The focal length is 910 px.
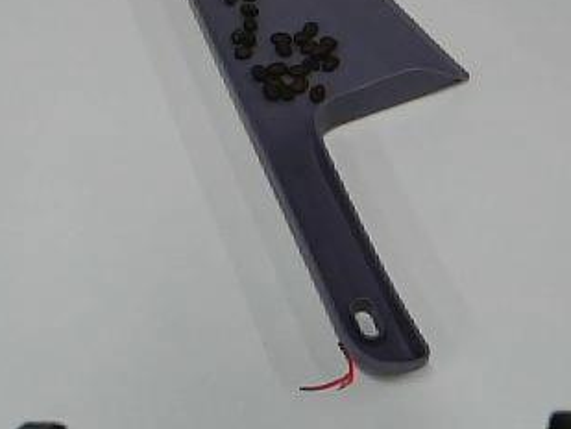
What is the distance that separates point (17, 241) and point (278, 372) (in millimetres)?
139

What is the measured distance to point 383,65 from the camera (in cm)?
45.9

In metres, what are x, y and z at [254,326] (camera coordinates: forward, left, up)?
(0.389, 0.013, -0.048)

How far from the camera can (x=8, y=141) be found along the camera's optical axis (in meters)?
0.455

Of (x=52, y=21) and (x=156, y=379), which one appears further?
(x=52, y=21)

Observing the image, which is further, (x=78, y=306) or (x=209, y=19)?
(x=209, y=19)

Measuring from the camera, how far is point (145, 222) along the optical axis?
1.385ft

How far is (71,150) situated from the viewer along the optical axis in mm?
448

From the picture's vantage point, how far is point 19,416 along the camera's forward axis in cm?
37.6

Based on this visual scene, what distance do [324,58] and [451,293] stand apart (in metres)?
0.145

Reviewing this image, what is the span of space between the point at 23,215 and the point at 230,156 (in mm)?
101

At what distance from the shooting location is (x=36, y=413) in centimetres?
37.7

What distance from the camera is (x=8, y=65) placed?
0.481 meters

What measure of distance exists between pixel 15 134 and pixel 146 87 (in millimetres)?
68

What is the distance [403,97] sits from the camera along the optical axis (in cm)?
44.8

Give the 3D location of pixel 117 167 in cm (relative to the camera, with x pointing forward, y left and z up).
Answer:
(44.0, 8.1, 2.3)

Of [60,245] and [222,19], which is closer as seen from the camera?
[60,245]
